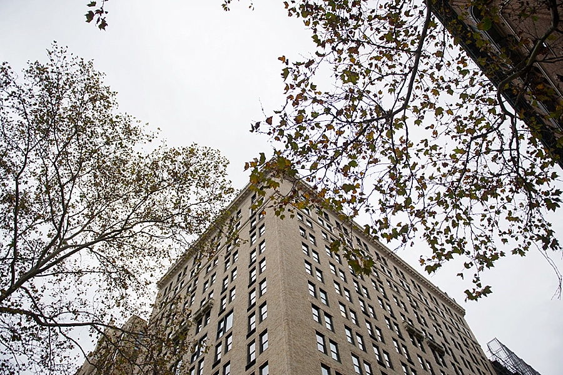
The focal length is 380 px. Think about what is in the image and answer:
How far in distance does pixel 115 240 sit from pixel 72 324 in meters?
5.23

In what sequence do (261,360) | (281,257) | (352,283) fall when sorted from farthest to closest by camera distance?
(352,283)
(281,257)
(261,360)

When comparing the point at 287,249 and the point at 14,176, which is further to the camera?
the point at 287,249

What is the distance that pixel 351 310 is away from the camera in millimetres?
33188

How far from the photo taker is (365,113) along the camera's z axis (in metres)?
10.8

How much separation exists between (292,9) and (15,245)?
13.1m

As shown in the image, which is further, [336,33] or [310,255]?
[310,255]

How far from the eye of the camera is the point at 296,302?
28156mm

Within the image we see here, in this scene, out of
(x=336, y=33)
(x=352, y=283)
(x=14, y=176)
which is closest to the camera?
(x=336, y=33)

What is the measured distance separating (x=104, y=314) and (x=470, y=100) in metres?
16.2

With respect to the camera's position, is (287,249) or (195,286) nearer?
(287,249)

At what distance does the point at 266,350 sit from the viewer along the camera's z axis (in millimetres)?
25266

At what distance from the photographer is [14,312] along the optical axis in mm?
12211

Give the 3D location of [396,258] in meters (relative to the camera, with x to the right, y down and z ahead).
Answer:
(17.25, 10.57, 56.62)

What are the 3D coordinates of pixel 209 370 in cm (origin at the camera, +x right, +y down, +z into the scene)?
(-549, 1401, 2906)

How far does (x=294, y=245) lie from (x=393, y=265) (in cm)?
2601

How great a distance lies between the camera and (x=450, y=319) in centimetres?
5578

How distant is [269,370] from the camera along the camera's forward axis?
23516 mm

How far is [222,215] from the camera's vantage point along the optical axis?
67.6 ft

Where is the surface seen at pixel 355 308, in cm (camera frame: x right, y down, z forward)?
(662, 1078, 3381)

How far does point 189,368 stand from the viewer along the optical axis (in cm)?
3158

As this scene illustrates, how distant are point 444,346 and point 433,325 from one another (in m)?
3.28

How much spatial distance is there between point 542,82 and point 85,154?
61.7 feet
